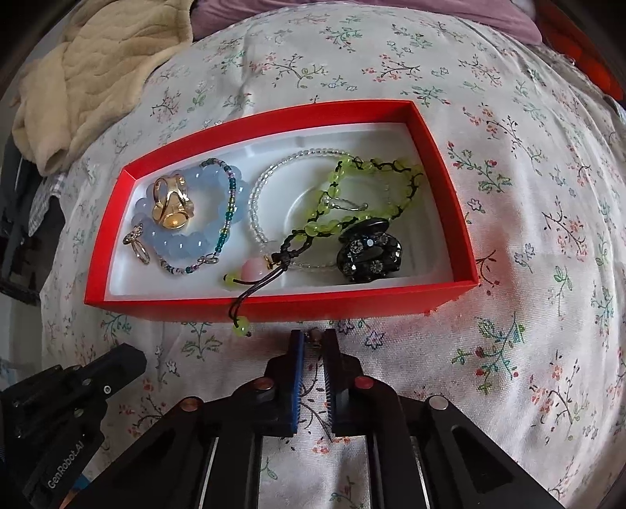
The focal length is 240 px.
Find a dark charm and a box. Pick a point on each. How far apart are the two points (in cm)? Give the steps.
Dark charm: at (370, 253), depth ≈ 8.1 cm
Box: at (438, 271), depth ≈ 7.8 cm
Offset across the image ≈ 2.6 cm
Depth offset = 8.1 − 7.8 = 0.3 cm
Total distance = √(offset across the image² + depth offset²) = √(2.6² + 0.3²) = 2.6 cm
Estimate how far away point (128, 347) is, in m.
0.12
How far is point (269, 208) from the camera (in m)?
0.11
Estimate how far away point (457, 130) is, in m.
0.14
